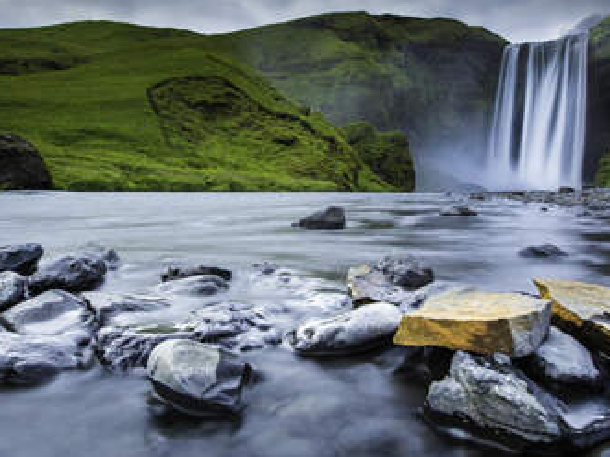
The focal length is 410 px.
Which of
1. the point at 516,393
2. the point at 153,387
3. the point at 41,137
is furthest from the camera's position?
the point at 41,137

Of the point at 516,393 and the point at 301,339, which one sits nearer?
the point at 516,393

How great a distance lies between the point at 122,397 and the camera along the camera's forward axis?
223cm

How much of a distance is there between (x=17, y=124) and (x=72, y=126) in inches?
295

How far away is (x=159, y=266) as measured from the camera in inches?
229

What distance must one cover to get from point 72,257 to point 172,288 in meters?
1.29

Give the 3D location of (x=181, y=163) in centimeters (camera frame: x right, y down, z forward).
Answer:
(-1966, -1056, 6562)

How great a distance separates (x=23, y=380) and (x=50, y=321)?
74cm

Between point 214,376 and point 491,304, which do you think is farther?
point 491,304

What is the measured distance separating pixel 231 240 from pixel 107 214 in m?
9.13

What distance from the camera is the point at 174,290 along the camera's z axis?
4260mm

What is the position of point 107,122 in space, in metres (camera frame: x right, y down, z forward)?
(-34.49, -18.69, 72.05)

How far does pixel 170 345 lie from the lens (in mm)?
2354

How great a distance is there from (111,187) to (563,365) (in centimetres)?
4502

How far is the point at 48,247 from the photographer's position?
25.2ft

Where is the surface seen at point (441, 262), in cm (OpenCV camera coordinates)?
(216, 53, 643)

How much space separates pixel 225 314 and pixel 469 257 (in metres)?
4.99

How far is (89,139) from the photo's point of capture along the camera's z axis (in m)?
63.6

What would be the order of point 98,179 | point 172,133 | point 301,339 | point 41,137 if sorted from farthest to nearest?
point 172,133 → point 41,137 → point 98,179 → point 301,339

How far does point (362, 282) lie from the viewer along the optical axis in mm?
4245

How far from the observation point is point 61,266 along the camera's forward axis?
14.4 feet

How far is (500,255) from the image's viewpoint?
696 cm

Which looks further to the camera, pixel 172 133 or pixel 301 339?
pixel 172 133
